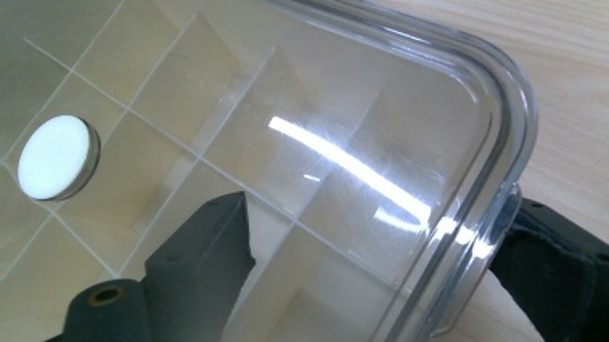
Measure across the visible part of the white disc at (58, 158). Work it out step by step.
Physical size ≈ 3.6 cm
Edges: (24, 193), (90, 127)
Size in the image = √((90 − 24)² + (193 − 127)²) = 93 px
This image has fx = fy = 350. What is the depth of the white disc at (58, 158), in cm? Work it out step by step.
Depth = focal length × physical size ÷ size in the image = 350 × 3.6 ÷ 93 = 13.5 cm
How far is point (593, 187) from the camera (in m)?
0.158
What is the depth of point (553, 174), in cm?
16.3
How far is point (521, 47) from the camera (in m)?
0.185
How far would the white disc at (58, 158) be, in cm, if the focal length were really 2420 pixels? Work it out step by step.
Depth = focal length × physical size ÷ size in the image = 2420 × 3.6 ÷ 93 = 93.7 cm
